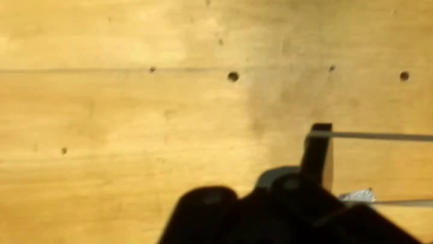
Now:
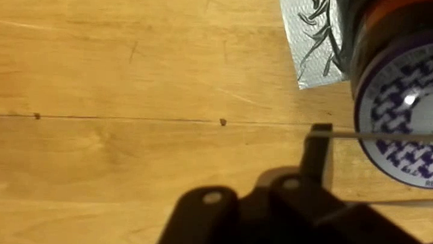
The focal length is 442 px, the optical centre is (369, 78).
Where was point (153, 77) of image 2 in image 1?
out of view
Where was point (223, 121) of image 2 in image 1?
out of view
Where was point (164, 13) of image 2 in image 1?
out of view
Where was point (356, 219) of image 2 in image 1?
on the gripper
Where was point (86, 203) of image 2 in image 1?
out of view
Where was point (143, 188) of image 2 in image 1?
out of view
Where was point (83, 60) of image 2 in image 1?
out of view
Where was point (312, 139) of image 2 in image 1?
on the gripper
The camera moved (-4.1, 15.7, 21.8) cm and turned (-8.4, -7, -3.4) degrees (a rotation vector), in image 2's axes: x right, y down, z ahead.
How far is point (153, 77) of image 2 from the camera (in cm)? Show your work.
Match in image 1: out of view, so can't triangulate
Estimated depth: about 31.1 cm
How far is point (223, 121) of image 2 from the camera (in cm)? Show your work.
Match in image 1: out of view, so can't triangulate
Estimated depth: about 32.7 cm
